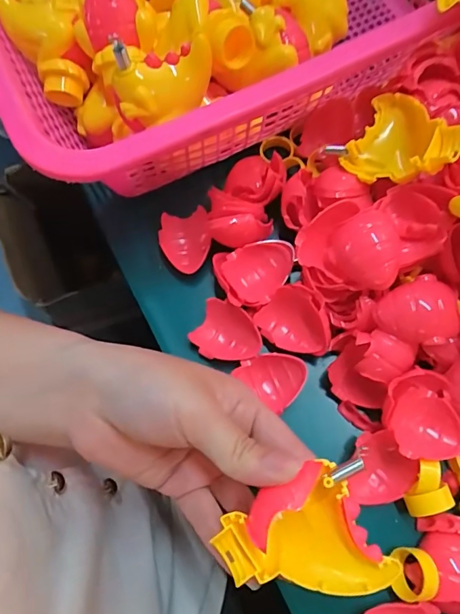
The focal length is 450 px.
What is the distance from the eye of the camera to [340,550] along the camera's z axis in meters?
0.205

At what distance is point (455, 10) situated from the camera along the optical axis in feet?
0.802

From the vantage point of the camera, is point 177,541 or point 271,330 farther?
point 177,541

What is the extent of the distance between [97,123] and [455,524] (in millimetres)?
332

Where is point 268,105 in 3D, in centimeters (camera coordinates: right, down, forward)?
(2.1, -11.2, 25.1)

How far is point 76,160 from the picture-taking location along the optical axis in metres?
0.244

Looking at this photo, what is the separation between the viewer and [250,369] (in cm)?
28.1

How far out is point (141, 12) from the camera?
10.95 inches

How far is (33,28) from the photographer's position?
0.296 m

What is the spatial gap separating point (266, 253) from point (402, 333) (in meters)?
0.098

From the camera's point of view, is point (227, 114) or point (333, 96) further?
point (333, 96)

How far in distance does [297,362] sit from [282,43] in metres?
0.201

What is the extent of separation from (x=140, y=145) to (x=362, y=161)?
13.5 centimetres

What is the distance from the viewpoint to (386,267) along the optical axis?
242mm

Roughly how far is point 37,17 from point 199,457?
29.6cm

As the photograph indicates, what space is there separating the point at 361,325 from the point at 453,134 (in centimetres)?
11.3

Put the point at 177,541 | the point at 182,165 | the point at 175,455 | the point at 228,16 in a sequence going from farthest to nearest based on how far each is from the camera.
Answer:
the point at 177,541 → the point at 182,165 → the point at 228,16 → the point at 175,455

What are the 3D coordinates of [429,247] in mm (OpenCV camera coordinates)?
(111, -33, 248)

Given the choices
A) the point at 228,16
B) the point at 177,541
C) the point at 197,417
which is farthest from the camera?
the point at 177,541

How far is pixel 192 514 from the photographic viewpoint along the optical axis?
0.746 ft

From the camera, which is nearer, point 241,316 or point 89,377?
point 89,377

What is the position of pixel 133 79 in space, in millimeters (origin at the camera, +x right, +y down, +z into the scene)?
(-52, -124, 247)

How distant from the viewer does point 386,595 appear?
236 millimetres
